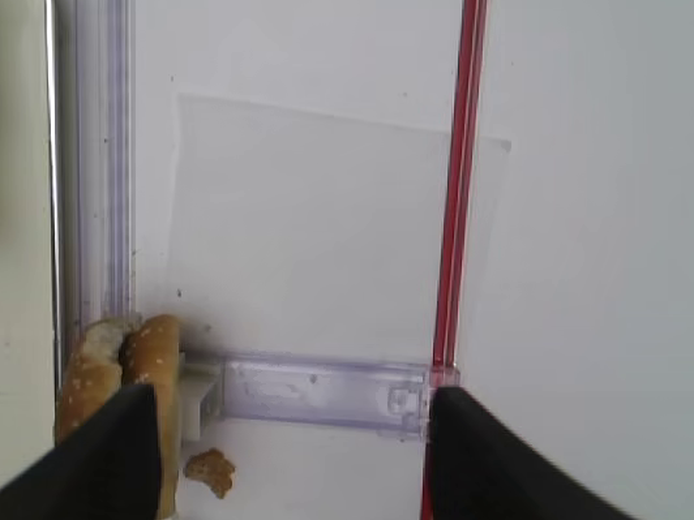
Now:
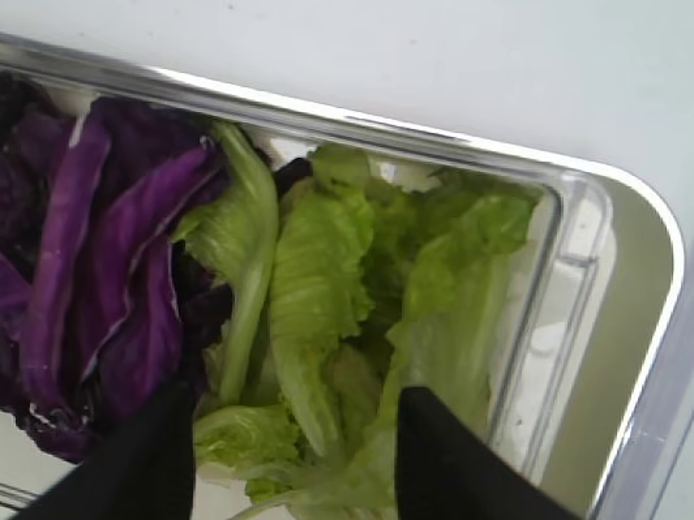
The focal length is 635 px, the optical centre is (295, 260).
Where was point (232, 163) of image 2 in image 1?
out of view
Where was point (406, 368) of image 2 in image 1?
out of view
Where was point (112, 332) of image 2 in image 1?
out of view
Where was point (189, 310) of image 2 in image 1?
out of view
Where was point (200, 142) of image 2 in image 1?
out of view
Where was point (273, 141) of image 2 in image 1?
out of view
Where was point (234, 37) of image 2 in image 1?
out of view
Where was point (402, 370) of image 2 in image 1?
out of view
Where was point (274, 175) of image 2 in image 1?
out of view
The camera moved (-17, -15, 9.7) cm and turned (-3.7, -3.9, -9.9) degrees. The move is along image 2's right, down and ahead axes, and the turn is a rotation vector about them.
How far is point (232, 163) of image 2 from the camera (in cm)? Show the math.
In image 1: out of view, so can't triangulate
Depth ≈ 19.4 cm
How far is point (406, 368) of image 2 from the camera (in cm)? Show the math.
In image 1: out of view, so can't triangulate
Depth ≈ 17.2 cm
